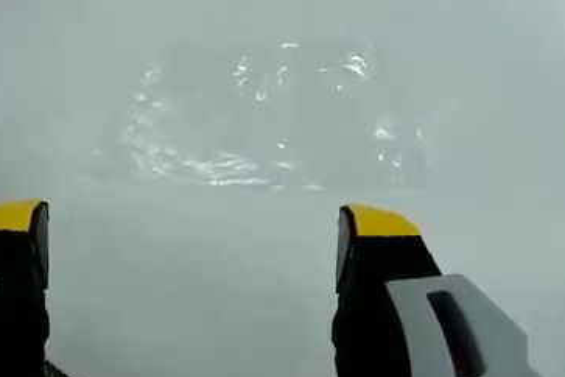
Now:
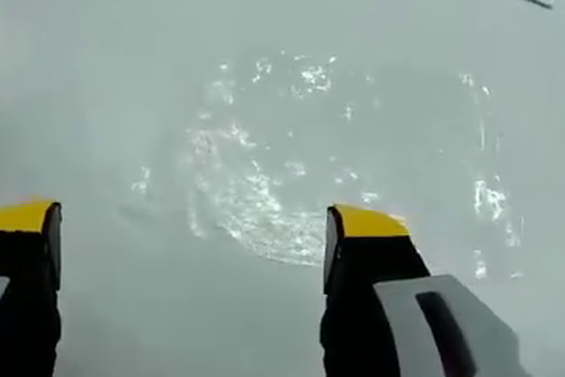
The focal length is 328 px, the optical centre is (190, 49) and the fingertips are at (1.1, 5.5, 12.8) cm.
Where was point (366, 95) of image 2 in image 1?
[284, 76]
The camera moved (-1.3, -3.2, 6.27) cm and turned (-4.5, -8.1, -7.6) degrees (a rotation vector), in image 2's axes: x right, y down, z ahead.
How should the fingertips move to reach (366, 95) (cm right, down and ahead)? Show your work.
In image 1: (284, 76)
Lens distortion: too large to triangulate
Depth: about 21.8 cm
Right of the camera: about 13.1 cm
Down from the camera: about 3.5 cm
From the fingertips = (right, down, depth) - fingertips = (13.1, 3.5, 21.8) - (1.1, 5.5, 12.8) = (12.0, -2.0, 9.0) cm
Between the fingers? no
